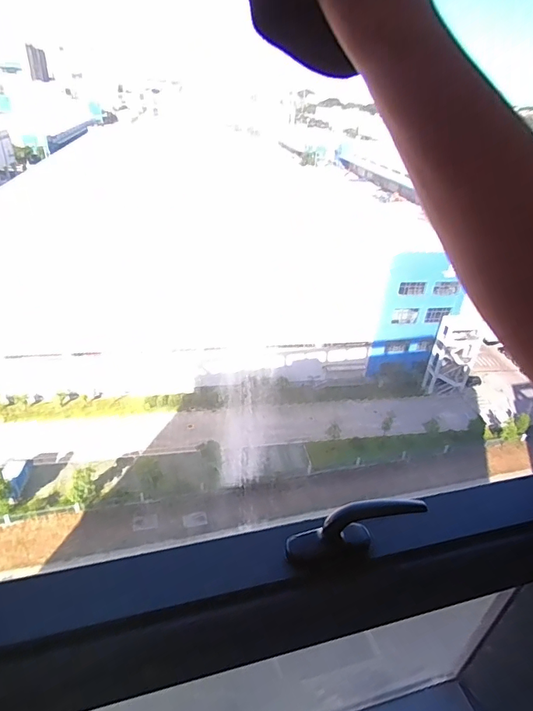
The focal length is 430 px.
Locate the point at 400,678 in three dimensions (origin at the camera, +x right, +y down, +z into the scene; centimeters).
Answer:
(24.0, 57.5, 75.9)

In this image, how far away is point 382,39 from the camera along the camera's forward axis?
19.9 centimetres

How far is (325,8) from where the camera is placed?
0.192 metres

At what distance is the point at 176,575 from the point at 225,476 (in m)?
0.164

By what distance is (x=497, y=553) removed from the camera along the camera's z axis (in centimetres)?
47.1

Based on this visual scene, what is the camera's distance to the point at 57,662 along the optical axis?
0.357 m

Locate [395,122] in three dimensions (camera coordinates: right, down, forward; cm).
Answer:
(6.3, -11.4, 20.9)

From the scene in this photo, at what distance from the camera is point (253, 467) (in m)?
0.419

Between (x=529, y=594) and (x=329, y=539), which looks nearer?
(x=329, y=539)

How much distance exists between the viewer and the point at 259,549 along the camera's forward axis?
1.616 ft

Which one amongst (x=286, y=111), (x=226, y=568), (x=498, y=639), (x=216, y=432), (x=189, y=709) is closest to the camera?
(x=216, y=432)

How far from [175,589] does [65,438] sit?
23.6cm

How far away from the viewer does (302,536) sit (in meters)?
0.417

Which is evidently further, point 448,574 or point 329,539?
point 448,574

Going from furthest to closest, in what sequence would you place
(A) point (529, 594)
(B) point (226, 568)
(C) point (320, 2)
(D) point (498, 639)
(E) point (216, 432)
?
(D) point (498, 639)
(A) point (529, 594)
(B) point (226, 568)
(E) point (216, 432)
(C) point (320, 2)

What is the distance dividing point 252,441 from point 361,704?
69.1 cm

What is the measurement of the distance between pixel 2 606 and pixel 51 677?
0.267 ft

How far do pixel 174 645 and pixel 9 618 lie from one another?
161 mm

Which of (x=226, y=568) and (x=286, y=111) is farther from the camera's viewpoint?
(x=226, y=568)

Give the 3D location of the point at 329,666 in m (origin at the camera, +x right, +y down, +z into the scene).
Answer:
(0.115, 0.568, 0.779)

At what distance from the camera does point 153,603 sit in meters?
0.472

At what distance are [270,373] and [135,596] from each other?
31.1cm

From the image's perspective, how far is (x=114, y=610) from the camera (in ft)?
1.509
